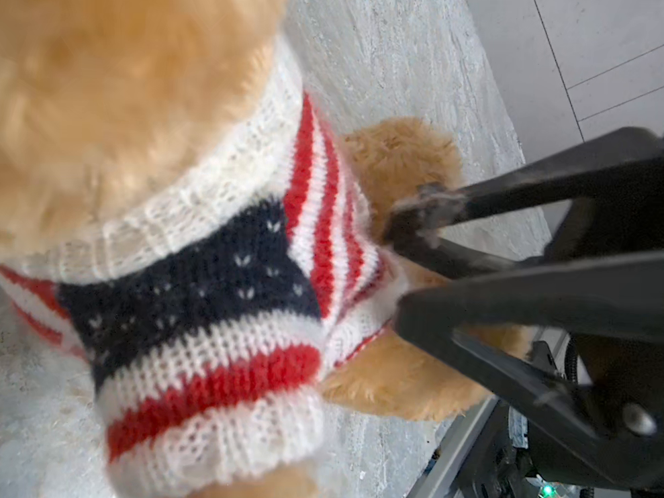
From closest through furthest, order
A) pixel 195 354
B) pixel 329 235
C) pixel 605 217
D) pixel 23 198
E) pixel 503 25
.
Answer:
pixel 23 198 < pixel 195 354 < pixel 329 235 < pixel 605 217 < pixel 503 25

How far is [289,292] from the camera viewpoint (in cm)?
9.1

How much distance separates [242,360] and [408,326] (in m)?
0.070

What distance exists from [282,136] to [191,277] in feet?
0.118

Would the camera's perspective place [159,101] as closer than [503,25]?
Yes

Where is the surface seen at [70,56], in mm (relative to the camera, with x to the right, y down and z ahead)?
(-30, -21, 47)

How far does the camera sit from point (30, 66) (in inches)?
1.81

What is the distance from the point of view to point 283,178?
10.1 cm

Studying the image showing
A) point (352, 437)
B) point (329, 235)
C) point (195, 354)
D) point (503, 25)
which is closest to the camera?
point (195, 354)

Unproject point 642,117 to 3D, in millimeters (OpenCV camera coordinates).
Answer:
(331, -134, 600)

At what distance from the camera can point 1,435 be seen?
129mm

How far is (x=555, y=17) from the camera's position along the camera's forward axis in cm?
60.3

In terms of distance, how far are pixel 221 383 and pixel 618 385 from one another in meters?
0.123

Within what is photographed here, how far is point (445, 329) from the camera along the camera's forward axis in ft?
0.447

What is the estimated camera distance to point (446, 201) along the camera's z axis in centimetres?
15.8

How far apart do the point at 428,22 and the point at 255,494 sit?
486 mm

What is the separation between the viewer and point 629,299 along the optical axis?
0.120 metres

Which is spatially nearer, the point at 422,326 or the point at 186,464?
the point at 186,464

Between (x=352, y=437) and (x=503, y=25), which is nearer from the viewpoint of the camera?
(x=352, y=437)

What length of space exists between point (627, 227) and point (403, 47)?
0.986 ft

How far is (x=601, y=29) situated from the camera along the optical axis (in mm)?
587

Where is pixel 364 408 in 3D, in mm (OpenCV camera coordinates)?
(10, 54, 167)

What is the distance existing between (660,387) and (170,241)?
0.436 ft
